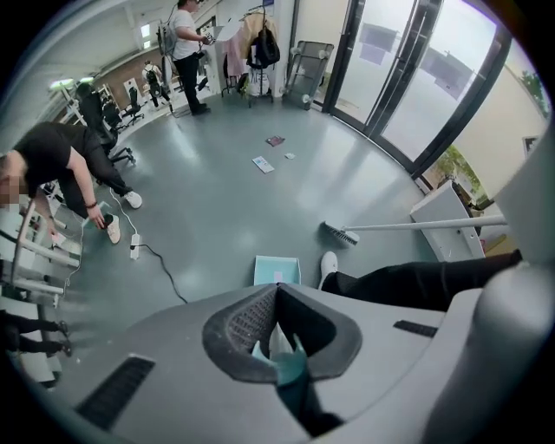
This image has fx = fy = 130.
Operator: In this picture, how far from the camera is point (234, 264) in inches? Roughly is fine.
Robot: 29
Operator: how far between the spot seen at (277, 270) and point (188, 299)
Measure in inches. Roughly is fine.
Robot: 23
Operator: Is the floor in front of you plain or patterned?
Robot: Mostly plain and smooth
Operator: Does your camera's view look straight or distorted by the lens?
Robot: The view is distorted by a wide-angle lens, with curved lines and dark rounded corners.
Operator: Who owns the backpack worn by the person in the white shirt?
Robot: I can't tell who owns the backpack from this photo.
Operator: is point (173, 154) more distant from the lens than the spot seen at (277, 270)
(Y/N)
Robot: Y
